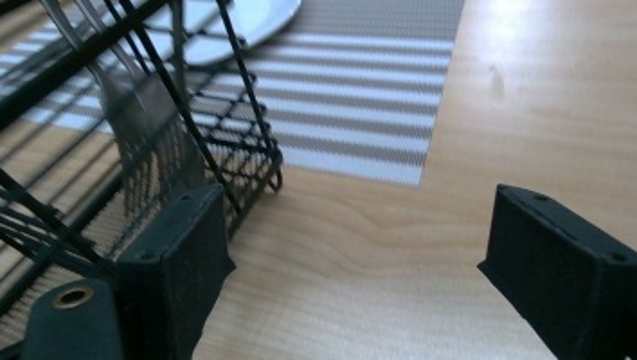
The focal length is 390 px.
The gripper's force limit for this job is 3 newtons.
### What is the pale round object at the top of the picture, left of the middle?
It looks like a white plate, only partly in view.

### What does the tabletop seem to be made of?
It seems to be made of light brown wood, or something with a wood-grain finish.

### Estimate how far the surface at 463,103 lies from the fork at 135,125 in the physical scene. Roughly is fine. Tell me briefly.
The distance is about 0.20 m.

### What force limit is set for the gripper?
3 newtons

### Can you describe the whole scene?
A gripper with two dark jaws is over a light wood-look table. On the left is a black wire rack with forks in it, and behind it a white plate sits on a grey and white striped placemat.

